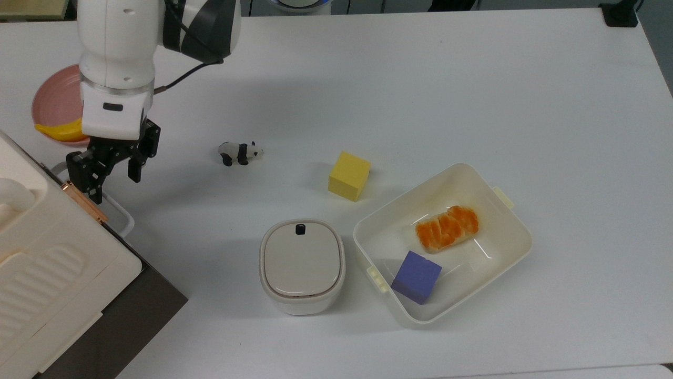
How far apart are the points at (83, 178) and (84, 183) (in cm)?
1.1
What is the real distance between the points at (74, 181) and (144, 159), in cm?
10.7
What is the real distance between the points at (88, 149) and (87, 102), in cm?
10.9
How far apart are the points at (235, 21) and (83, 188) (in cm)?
31.4
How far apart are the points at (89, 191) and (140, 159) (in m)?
0.09
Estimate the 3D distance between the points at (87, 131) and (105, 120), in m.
0.03
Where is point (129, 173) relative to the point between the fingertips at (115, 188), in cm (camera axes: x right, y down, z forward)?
1.3, -2.4, 2.2
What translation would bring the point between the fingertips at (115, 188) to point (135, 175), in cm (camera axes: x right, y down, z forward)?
2.4, -2.0, 1.7
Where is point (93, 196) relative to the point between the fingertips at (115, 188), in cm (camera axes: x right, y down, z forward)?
-1.1, 1.3, -4.4
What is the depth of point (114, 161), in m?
0.67
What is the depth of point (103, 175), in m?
0.66
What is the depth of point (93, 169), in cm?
66.8
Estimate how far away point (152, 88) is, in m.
0.60
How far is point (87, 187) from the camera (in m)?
0.66
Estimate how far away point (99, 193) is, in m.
0.69
